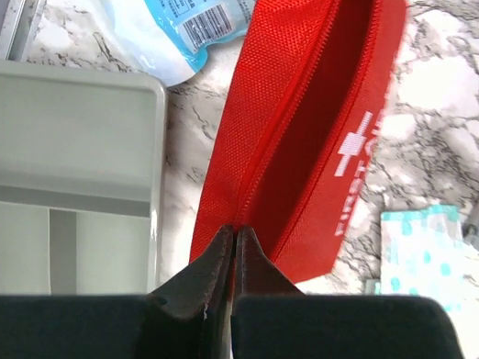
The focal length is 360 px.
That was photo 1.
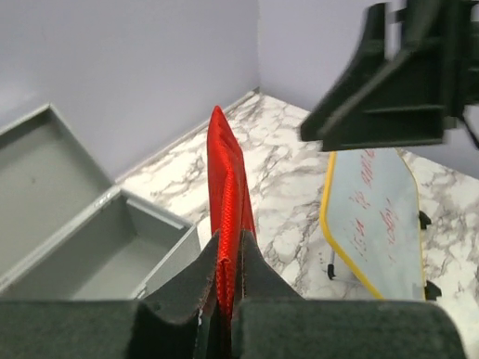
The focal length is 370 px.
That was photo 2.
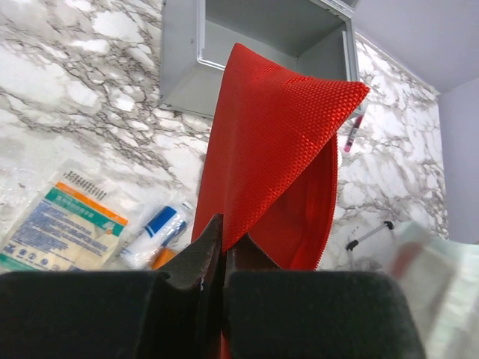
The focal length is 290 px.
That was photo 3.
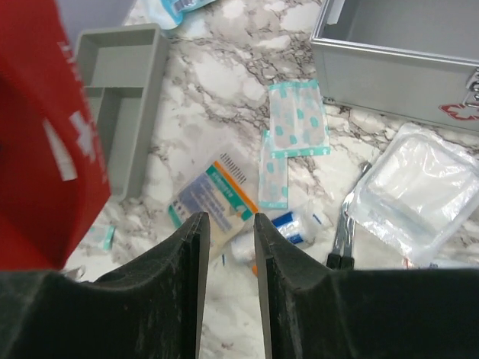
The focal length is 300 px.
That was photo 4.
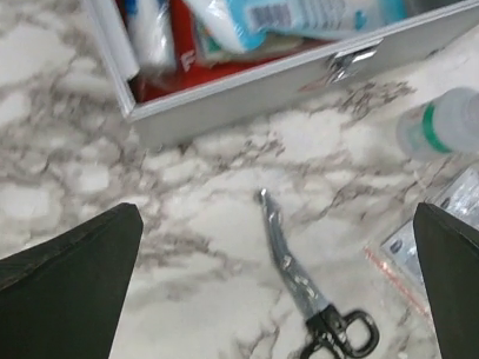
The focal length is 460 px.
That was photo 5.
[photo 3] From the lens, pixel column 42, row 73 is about 0.306 m away.
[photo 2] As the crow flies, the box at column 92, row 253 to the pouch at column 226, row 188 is 0.522 m.
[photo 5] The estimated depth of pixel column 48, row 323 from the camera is 0.102 m.
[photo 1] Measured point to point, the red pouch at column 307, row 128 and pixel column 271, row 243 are 0.054 m apart.
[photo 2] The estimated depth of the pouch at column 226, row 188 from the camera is 0.135 m.
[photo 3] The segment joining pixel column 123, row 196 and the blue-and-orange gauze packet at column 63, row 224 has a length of 0.065 m.
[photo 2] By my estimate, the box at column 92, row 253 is 0.588 m from the camera.
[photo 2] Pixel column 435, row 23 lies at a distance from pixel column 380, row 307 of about 0.238 m.
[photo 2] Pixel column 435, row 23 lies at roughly 0.217 m from the camera.
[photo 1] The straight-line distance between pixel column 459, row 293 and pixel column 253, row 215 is 0.211 m.
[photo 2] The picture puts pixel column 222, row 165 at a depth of 0.157 m.
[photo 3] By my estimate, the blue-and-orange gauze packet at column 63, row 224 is 0.288 m from the camera.
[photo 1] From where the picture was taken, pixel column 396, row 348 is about 0.030 m away.
